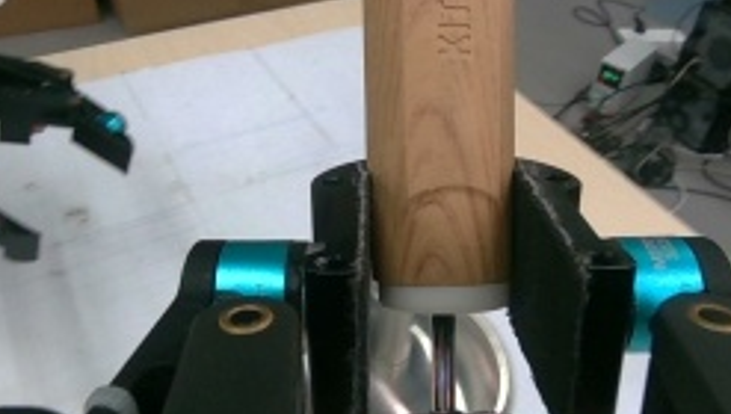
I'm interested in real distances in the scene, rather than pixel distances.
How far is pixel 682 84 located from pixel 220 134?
1470 mm

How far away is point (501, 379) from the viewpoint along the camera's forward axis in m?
0.377

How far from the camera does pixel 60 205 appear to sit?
0.475 meters

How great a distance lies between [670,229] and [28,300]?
18.11 inches

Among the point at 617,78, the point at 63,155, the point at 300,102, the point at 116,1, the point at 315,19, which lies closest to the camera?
the point at 63,155

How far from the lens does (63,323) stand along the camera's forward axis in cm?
39.9

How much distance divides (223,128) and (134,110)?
0.274 feet

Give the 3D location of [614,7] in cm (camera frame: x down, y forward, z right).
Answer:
(-72.8, 230.7, 90.5)

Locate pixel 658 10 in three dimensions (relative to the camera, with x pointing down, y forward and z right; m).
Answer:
(-0.716, 2.301, 1.065)

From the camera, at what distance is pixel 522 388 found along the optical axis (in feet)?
1.249

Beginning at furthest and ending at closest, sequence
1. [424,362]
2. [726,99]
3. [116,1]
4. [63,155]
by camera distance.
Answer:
[116,1], [726,99], [63,155], [424,362]

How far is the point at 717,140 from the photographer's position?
1630mm

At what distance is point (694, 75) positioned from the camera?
1607 millimetres

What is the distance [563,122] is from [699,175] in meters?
0.367

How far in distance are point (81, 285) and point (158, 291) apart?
0.051 m

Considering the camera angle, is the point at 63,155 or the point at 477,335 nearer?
the point at 477,335

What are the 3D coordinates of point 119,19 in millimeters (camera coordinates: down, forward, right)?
(-565, 1918, -736)

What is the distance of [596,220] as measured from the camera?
1.616 ft

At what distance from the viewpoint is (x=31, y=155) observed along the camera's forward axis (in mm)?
515

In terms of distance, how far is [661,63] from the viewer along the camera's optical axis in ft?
6.094

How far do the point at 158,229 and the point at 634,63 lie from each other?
1577mm

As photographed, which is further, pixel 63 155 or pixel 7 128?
pixel 63 155
